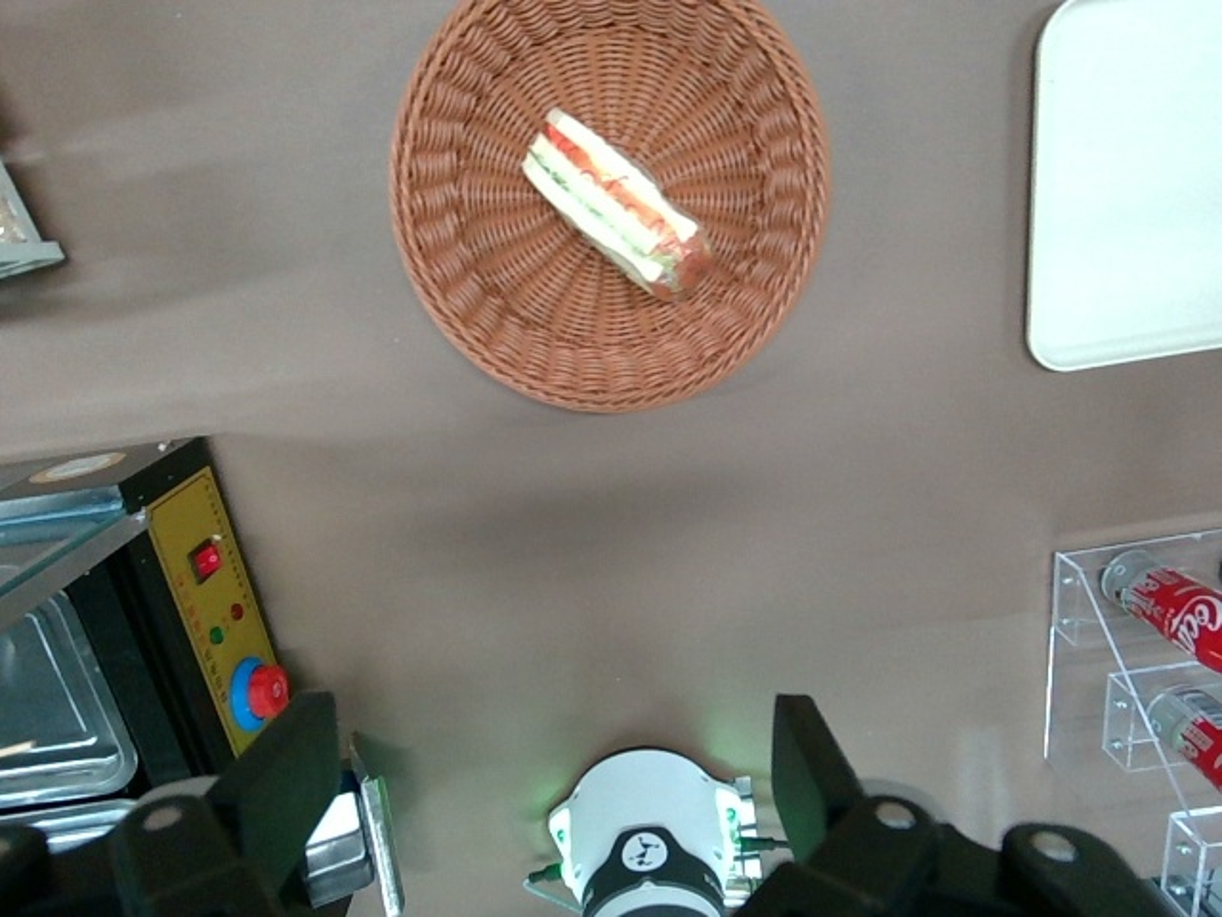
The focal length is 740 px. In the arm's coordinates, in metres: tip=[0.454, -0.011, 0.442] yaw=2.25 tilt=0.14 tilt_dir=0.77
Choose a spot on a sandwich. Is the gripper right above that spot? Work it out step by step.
Sandwich: pixel (617, 197)
Where the gripper would land: (589, 374)
Error right in the picture ~ 0.020 m
Error up in the picture ~ 0.122 m
Picture right, in the arm's axes = (cos(yaw), sin(yaw)) = (cos(2.25), sin(2.25)) = (-0.628, 0.778)
Picture up, in the arm's axes = (-sin(yaw), cos(yaw)) = (-0.778, -0.628)
Move = error right * picture right + error up * picture up = 0.020 * (-0.628, 0.778) + 0.122 * (-0.778, -0.628) = (-0.107, -0.061) m
Target = tip + move = (0.454, -0.011) + (-0.107, -0.061) = (0.347, -0.072) m
Length of the move = sqrt((-0.107)**2 + (-0.061)**2) = 0.123 m
Lined up (within 0.02 m)? 0.123 >= 0.02, so no
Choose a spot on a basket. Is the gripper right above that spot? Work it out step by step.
Basket: pixel (495, 327)
Where the gripper would land: (589, 374)
Error right in the picture ~ -0.069 m
Error up in the picture ~ 0.035 m
Picture right, in the arm's axes = (cos(yaw), sin(yaw)) = (cos(2.25), sin(2.25)) = (-0.628, 0.778)
Picture up, in the arm's axes = (-sin(yaw), cos(yaw)) = (-0.778, -0.628)
Move = error right * picture right + error up * picture up = -0.069 * (-0.628, 0.778) + 0.035 * (-0.778, -0.628) = (0.016, -0.076) m
Target = tip + move = (0.454, -0.011) + (0.016, -0.076) = (0.470, -0.087) m
Length of the move = sqrt(0.016**2 + (-0.076)**2) = 0.078 m
Lined up (within 0.02 m)? 0.078 >= 0.02, so no
